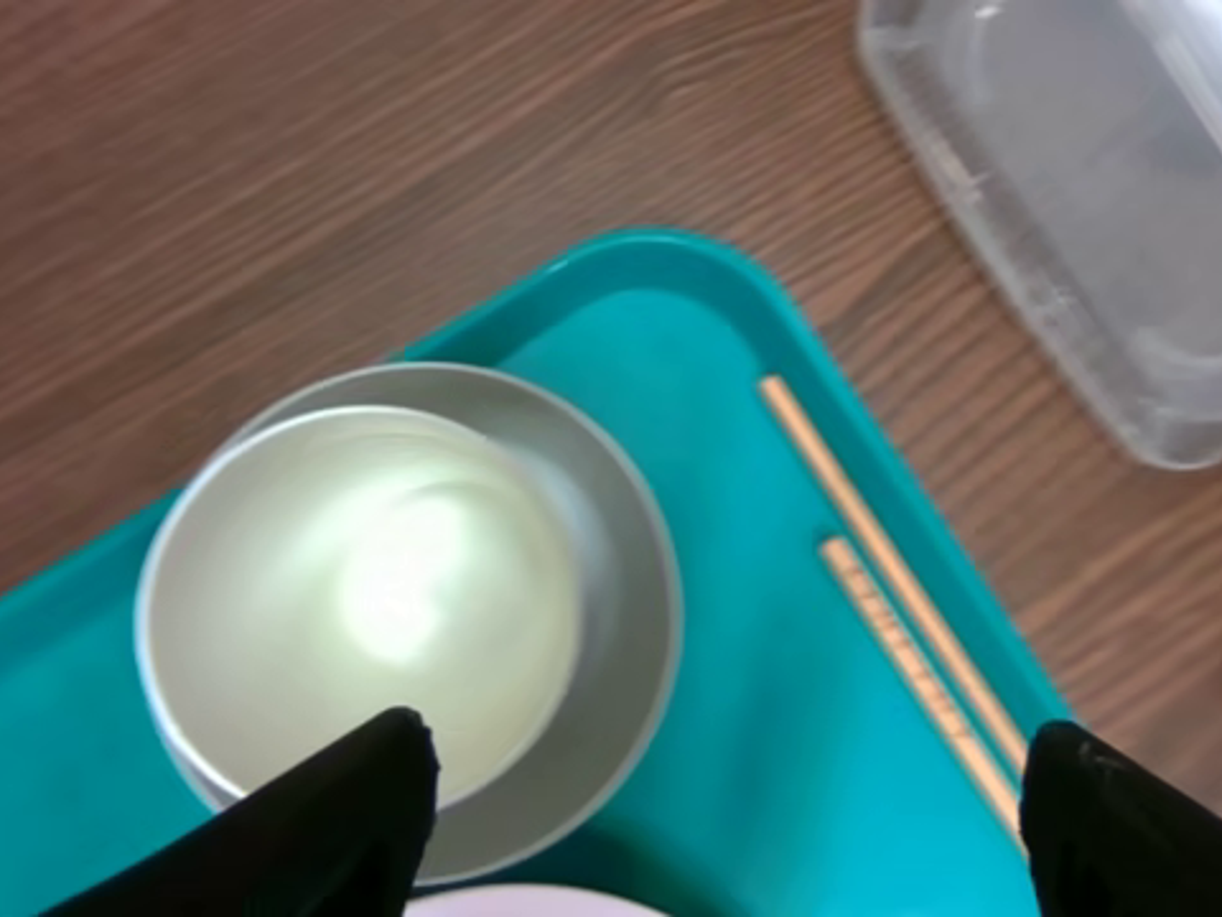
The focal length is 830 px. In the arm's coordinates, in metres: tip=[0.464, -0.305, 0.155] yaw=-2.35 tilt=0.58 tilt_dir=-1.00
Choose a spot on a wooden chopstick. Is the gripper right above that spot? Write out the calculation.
Wooden chopstick: at (777, 396)
Where the gripper would land: (665, 647)
Error right in the picture ≈ 0.035 m
Error up in the picture ≈ 0.070 m
Picture right, in the arm's axes = (cos(yaw), sin(yaw)) = (cos(-2.35), sin(-2.35)) = (-0.703, -0.711)
Picture up, in the arm's axes = (-sin(yaw), cos(yaw)) = (0.711, -0.703)
Move = error right × picture right + error up × picture up = 0.035 × (-0.703, -0.711) + 0.070 × (0.711, -0.703) = (0.025, -0.074) m
Goal = tip + move = (0.464, -0.305) + (0.025, -0.074) = (0.489, -0.379) m
Distance to move = √(0.025² + (-0.074)²) = 0.078 m
Lined up (within 0.02 m)? 0.078 ≥ 0.02, so no
